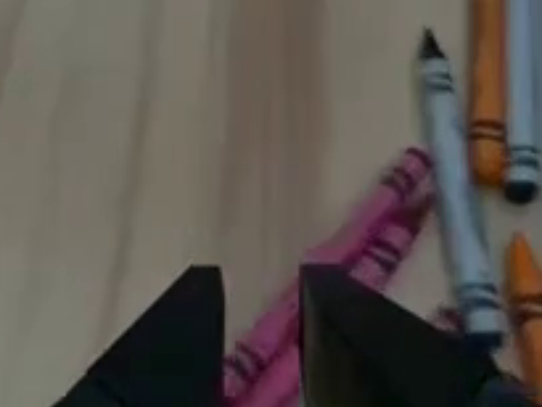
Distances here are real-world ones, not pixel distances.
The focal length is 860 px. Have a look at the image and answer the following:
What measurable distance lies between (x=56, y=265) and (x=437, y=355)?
0.142m

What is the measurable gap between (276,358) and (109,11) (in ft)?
0.374

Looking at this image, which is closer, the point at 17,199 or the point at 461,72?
the point at 17,199

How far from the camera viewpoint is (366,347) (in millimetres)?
83

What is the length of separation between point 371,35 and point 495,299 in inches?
3.34

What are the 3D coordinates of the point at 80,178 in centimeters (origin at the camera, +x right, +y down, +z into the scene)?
(-4.9, -0.7, 21.8)

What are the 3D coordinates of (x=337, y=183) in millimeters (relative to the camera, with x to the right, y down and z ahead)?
(16, -5, 222)

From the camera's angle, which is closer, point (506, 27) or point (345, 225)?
point (345, 225)

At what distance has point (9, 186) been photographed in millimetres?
215

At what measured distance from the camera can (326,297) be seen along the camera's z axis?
0.096 m

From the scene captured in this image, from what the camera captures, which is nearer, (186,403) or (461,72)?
(186,403)

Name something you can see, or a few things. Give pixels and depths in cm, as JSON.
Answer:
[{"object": "magenta crayons", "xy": [278, 371], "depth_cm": 19.1}]

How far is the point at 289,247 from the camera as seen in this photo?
0.213 m

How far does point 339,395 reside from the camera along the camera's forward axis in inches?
3.51

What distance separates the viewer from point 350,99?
23.5cm

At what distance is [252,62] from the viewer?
0.784 feet

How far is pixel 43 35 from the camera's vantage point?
0.238m

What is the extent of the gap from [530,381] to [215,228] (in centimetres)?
8.0
